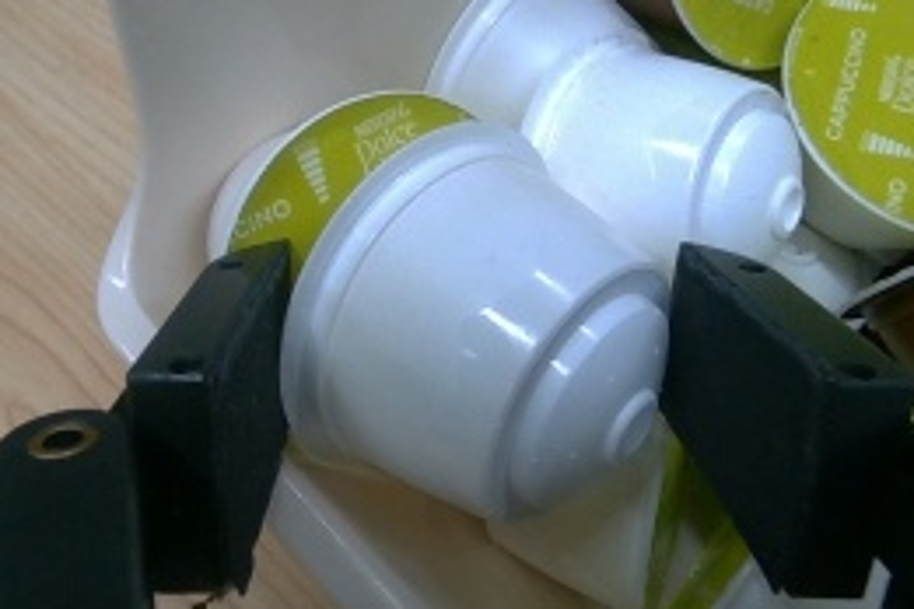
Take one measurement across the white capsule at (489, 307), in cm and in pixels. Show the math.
True size ≈ 4.0 cm
Opposite edges: (421, 489), (542, 168)
Apparent size = √((542 - 421)² + (489 - 168)²) = 343 px
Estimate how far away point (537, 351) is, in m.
0.077
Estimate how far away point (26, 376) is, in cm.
16.3
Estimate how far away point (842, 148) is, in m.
0.120
